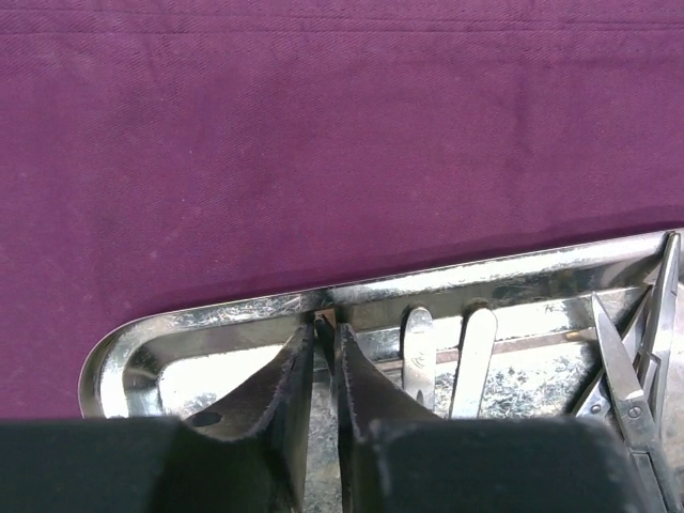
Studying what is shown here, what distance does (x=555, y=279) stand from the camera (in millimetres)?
140

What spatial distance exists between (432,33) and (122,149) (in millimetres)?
104

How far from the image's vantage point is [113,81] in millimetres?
129

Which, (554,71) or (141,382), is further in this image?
(141,382)

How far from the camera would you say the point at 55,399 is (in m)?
0.156

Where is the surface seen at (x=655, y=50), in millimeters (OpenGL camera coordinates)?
(92, 63, -124)

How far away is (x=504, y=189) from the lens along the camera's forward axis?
0.134m

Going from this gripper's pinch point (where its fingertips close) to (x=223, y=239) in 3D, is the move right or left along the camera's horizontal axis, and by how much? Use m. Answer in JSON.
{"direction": "left", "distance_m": 0.034}

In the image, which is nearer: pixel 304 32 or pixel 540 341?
pixel 304 32

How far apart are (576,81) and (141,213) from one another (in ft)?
0.475

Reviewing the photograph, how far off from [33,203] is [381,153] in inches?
4.62

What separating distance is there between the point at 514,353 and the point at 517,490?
4.99 inches

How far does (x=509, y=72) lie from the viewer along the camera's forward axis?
12.6cm

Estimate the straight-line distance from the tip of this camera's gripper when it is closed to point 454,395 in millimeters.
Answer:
53

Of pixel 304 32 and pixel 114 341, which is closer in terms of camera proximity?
pixel 304 32

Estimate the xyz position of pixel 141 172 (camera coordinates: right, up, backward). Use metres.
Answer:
(-0.068, 0.029, -0.135)

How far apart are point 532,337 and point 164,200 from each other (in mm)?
135

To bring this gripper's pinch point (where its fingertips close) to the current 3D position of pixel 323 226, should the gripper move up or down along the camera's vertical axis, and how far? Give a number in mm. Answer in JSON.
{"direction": "up", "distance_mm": 36}

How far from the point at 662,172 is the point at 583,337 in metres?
0.060

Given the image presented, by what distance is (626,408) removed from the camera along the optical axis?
0.148 metres

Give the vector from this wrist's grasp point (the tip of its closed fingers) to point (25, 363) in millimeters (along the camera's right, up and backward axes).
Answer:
(-112, -14, -4)

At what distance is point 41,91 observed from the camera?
0.427 feet

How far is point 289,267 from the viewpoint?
14.2cm

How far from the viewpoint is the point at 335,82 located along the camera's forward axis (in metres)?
0.128

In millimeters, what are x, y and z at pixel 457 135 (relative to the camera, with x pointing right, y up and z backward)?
(34, 39, -131)
